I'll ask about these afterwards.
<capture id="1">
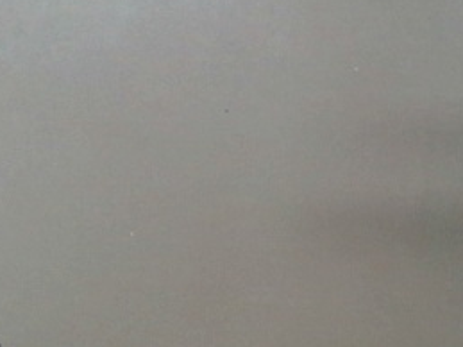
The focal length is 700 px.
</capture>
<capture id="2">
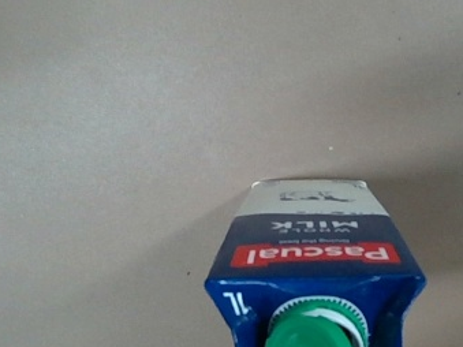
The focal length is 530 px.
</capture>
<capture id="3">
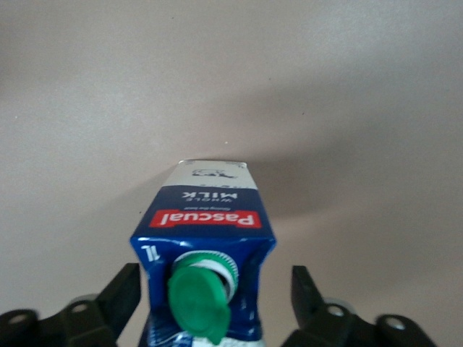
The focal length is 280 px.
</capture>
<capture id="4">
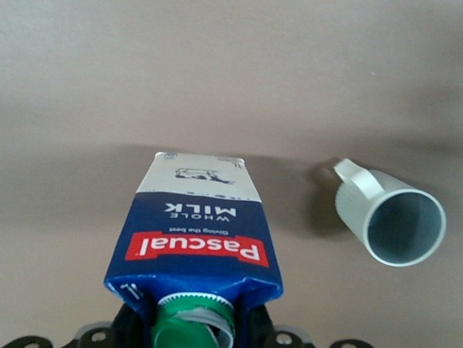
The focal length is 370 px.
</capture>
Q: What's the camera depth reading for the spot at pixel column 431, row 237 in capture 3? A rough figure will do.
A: Approx. 36 centimeters
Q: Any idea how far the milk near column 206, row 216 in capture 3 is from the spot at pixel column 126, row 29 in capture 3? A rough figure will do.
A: Approx. 23 centimeters
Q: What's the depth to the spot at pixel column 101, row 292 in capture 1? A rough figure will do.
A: Approx. 72 centimeters
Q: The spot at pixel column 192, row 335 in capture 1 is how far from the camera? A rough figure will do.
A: Approx. 72 centimeters
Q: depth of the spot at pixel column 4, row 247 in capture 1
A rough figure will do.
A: Approx. 72 centimeters
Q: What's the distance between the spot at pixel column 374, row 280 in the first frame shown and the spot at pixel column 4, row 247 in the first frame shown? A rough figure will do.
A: Approx. 37 centimeters
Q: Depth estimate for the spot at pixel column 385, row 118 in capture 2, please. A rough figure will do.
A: Approx. 34 centimeters
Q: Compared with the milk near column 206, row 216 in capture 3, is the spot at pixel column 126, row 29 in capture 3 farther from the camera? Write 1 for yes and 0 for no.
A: 1
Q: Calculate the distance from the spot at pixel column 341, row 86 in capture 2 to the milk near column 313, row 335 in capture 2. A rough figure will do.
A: Approx. 22 centimeters
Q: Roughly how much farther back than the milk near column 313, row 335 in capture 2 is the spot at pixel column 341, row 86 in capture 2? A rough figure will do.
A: Approx. 19 centimeters
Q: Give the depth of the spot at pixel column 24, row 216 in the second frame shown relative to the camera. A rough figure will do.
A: Approx. 38 centimeters
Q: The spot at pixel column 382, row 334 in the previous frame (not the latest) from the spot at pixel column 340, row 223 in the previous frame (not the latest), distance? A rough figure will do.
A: Approx. 26 centimeters
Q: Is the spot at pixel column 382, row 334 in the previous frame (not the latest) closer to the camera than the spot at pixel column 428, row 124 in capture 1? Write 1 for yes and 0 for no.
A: 1
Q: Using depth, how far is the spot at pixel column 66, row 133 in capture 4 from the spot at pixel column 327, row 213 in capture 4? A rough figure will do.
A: Approx. 33 centimeters
